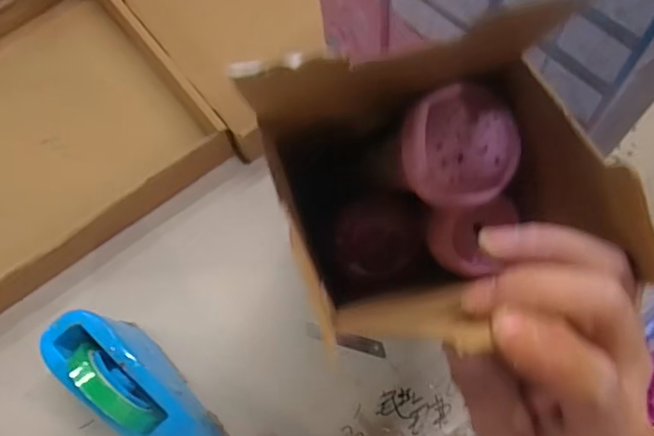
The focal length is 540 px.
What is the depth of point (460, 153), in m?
0.223
